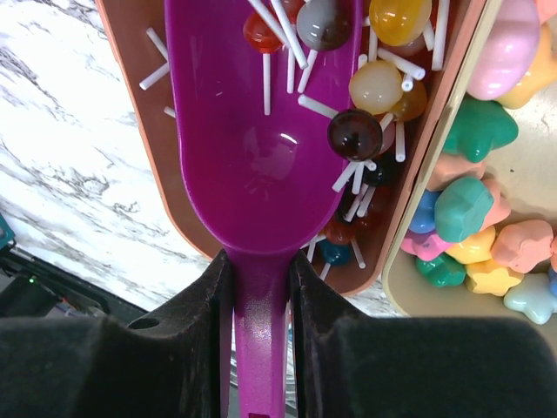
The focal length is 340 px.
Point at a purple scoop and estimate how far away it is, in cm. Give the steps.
Location: (259, 173)
Edge pixels: (196, 212), (341, 195)
Apparent span = sqrt((341 - 196)^2 + (212 - 195)^2) = 146 px
Actual span ≈ 5.3 cm
Distance = focal length * actual span / apparent span = 340 * 5.3 / 146 = 12.3 cm
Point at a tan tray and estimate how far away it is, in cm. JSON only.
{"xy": [520, 165], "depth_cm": 12.6}
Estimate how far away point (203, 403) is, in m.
0.075
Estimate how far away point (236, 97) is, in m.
0.124
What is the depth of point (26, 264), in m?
0.450
